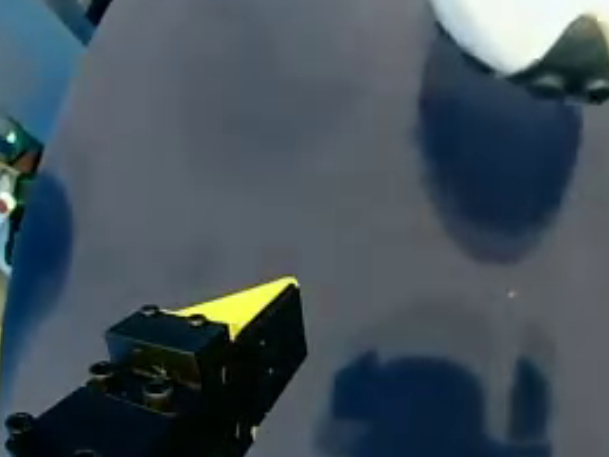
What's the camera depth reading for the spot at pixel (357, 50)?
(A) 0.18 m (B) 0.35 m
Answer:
B
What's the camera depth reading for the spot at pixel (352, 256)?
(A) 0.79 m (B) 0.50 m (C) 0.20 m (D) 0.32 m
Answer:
D
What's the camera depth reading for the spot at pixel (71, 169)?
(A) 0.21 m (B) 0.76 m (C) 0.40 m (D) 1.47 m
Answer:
C
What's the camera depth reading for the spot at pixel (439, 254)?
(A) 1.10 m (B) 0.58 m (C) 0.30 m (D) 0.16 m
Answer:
C
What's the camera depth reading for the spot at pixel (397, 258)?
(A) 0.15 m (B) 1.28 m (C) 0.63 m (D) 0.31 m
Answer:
D
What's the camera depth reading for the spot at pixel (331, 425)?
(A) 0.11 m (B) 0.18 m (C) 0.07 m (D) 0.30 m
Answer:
D
